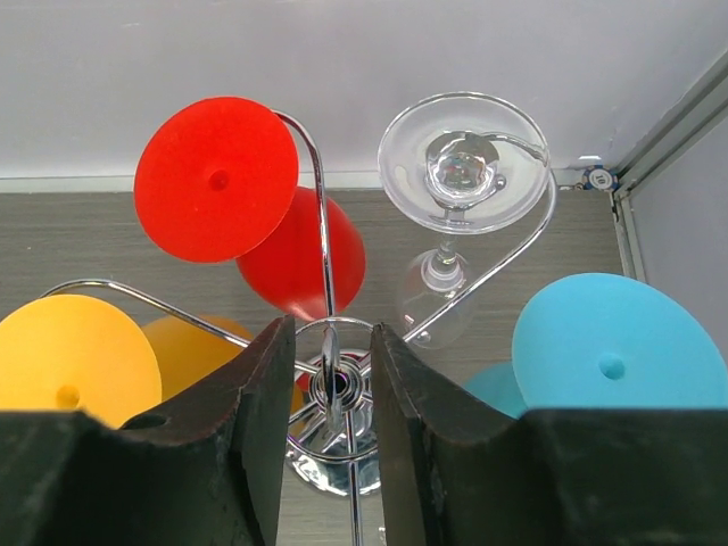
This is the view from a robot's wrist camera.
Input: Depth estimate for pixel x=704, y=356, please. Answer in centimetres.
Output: 17.7 centimetres
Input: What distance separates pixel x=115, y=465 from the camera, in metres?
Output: 0.038 metres
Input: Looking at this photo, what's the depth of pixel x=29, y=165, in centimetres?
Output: 55.7 centimetres
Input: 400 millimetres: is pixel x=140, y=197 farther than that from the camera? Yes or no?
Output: no
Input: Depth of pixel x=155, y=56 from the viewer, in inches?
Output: 16.3 inches
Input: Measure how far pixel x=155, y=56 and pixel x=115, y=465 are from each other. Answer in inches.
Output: 18.0 inches
